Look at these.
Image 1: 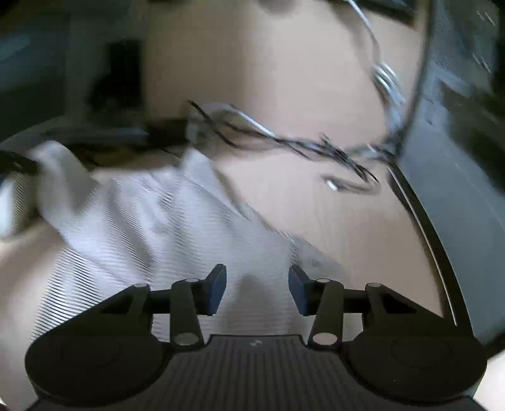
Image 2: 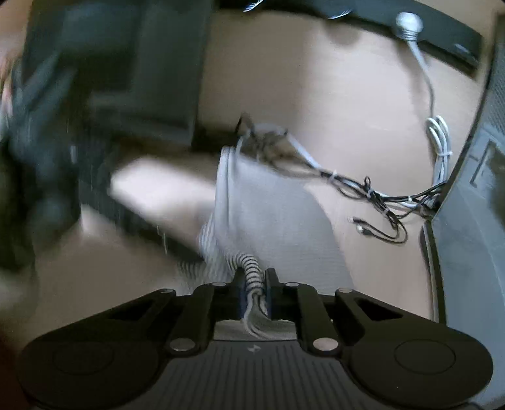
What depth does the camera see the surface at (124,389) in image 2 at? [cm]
Maybe 3.6 centimeters.
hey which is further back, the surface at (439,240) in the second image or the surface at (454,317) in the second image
I think the surface at (439,240) in the second image.
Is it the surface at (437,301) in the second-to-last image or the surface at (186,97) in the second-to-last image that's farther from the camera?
Farther: the surface at (186,97) in the second-to-last image
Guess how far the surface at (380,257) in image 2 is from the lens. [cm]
It's roughly 30.3 centimeters from the lens.
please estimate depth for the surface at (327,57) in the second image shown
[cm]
About 34.4 centimeters from the camera.
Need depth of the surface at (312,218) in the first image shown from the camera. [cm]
Depth: 28.0 centimeters.
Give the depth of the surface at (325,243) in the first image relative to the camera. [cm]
Its depth is about 25.1 centimeters.
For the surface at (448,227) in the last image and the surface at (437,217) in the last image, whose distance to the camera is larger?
The surface at (437,217) in the last image is the more distant one.
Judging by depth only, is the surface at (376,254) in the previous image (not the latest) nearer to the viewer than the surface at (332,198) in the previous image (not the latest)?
Yes.
